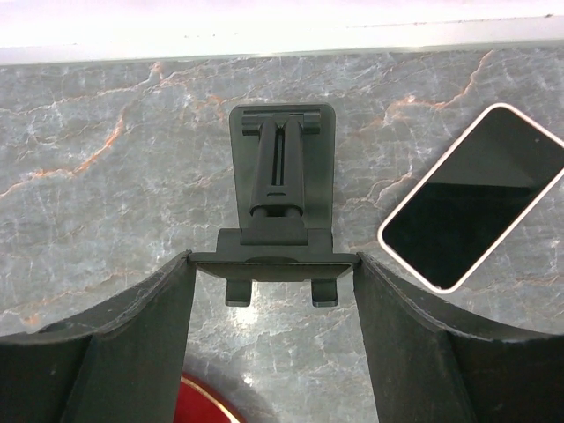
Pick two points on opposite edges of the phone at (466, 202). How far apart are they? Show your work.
True size ≈ 15.3 cm
Endpoints: (406, 268), (539, 125)
Size in the image = sqrt((539 - 406)^2 + (268 - 125)^2) = 195 px
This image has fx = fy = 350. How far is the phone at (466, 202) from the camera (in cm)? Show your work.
Depth = focal length * true size / size in the image = 350 * 15.3 / 195 = 27.5 cm
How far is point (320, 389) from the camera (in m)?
0.29
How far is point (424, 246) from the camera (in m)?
0.28
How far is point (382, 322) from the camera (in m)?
0.10
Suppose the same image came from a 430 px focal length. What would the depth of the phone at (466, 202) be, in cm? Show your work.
Depth = focal length * true size / size in the image = 430 * 15.3 / 195 = 33.7 cm
